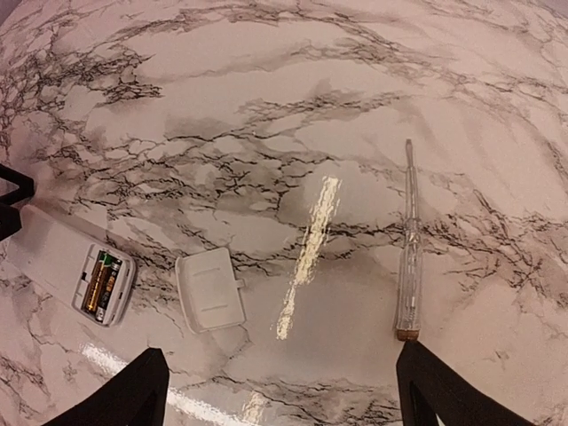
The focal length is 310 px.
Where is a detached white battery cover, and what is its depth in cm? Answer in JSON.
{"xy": [209, 290], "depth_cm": 18.2}
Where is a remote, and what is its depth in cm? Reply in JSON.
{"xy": [49, 248], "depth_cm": 18.4}
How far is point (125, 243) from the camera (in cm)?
19.8
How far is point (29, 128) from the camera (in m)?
0.248
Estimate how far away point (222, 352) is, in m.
0.172
